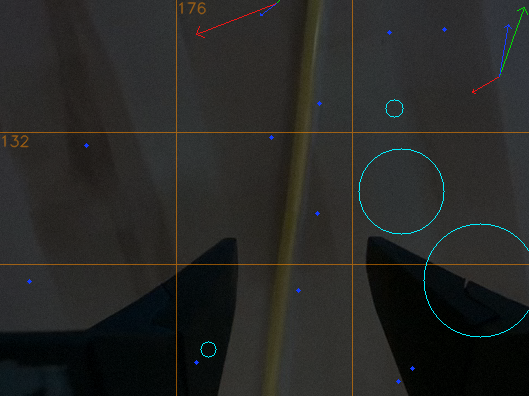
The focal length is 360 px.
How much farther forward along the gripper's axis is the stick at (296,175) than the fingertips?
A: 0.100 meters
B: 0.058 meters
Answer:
B
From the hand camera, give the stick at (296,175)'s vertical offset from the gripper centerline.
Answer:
up by 0.008 meters
